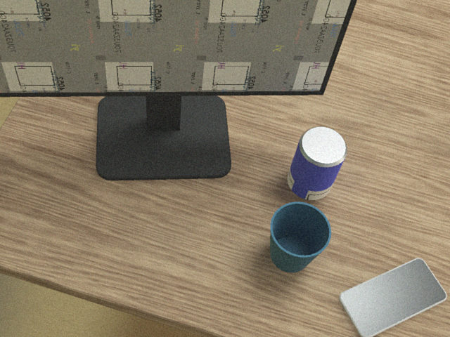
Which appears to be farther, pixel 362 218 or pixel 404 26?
pixel 404 26

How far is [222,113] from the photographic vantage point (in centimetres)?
107.6

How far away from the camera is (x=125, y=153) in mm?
1015

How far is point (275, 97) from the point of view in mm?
1119

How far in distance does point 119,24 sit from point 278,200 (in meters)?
0.380

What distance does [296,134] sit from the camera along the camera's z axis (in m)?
1.079

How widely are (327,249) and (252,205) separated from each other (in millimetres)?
137

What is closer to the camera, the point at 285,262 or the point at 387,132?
the point at 285,262

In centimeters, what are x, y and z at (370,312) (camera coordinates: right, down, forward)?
(21.3, 21.1, 90.9)

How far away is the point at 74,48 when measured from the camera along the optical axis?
2.783 ft

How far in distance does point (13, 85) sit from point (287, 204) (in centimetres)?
43.5

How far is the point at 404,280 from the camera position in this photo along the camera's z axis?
94.2 centimetres

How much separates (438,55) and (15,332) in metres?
1.285

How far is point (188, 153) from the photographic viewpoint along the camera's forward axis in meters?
1.026

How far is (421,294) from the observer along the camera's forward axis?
3.058 ft

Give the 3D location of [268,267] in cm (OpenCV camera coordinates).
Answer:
(6.5, 15.0, 94.1)

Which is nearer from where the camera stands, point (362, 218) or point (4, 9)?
point (4, 9)

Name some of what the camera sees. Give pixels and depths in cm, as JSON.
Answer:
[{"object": "can", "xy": [316, 163], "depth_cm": 92.0}, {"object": "monitor", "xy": [167, 69], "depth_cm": 90.0}]
